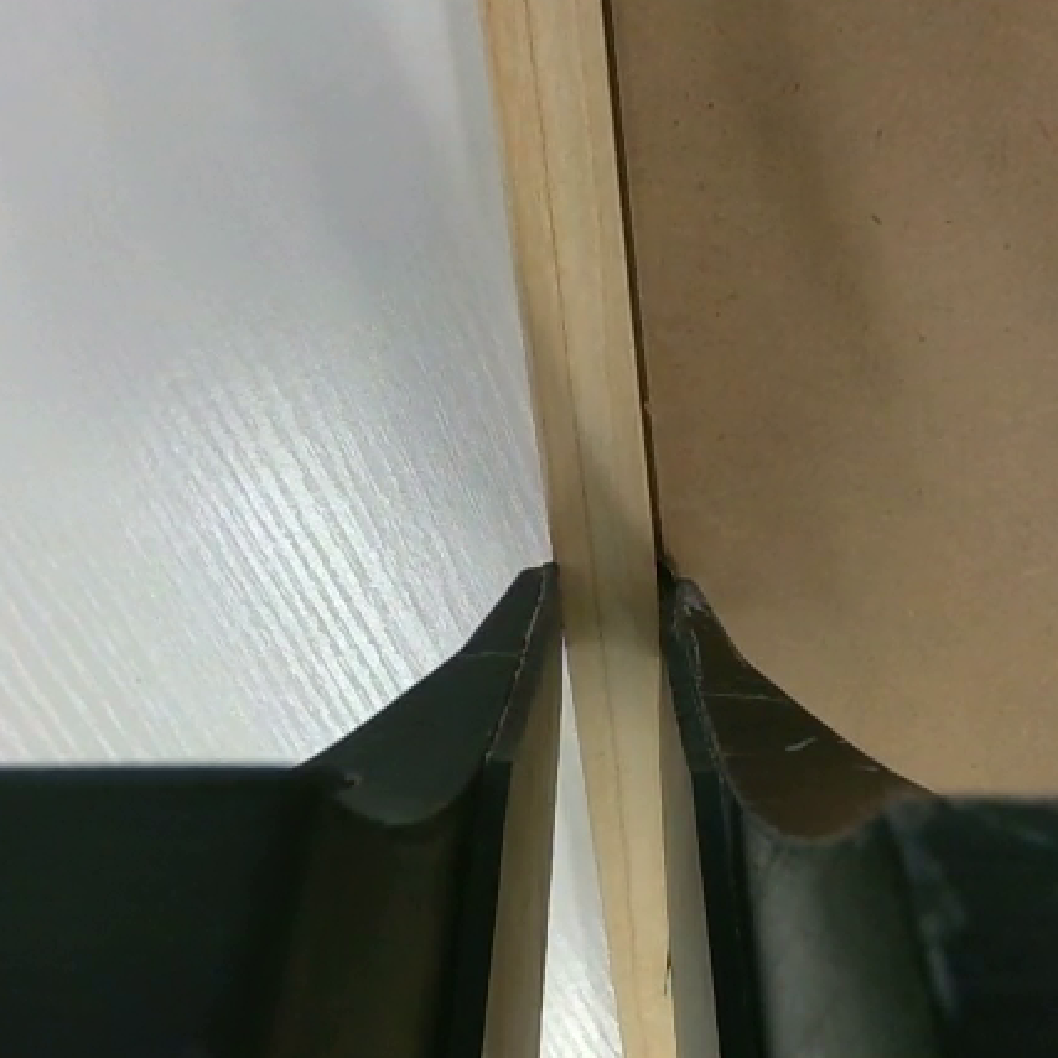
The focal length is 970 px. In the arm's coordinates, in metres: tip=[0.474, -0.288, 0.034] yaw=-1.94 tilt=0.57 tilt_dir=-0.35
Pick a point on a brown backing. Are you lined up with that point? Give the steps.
Brown backing: at (1002, 169)
Going straight down, the gripper lands at: (606, 604)
Error right in the image ≈ 0.054 m
Error up in the image ≈ 0.064 m
Image right, in the arm's axes = (cos(yaw), sin(yaw)) = (cos(-1.94), sin(-1.94)) = (-0.361, -0.933)
Image up, in the arm's axes = (-sin(yaw), cos(yaw)) = (0.933, -0.361)
Move = error right * image right + error up * image up = 0.054 * (-0.361, -0.933) + 0.064 * (0.933, -0.361) = (0.040, -0.073) m
Goal = tip + move = (0.474, -0.288) + (0.040, -0.073) = (0.514, -0.361) m
Distance to move = sqrt(0.040^2 + (-0.073)^2) = 0.083 m
Lined up (within 0.02 m)? 0.083 >= 0.02, so no
